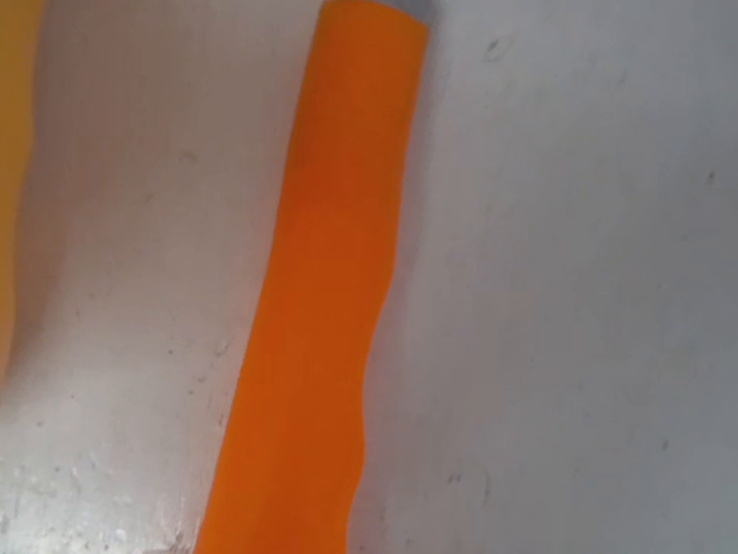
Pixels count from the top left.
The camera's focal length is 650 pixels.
The distance between the camera and the spot at pixel (606, 404) comes out to 11.8 centimetres.
The distance between the lens and the spot at pixel (720, 467) is 12.1 centimetres.
From the viewpoint of this photo, the spot at pixel (597, 281) is 11.7 centimetres away.
From the lens, the spot at pixel (168, 63) is about 10.4 centimetres away.
The camera is separated from the spot at pixel (466, 524) by 11.7 centimetres.
The estimated distance from the spot at pixel (466, 524) to the spot at pixel (606, 404) is 2.8 centimetres.
In the real scene, the spot at pixel (597, 281) and the spot at pixel (168, 63) are separated by 7.4 centimetres, point to point.
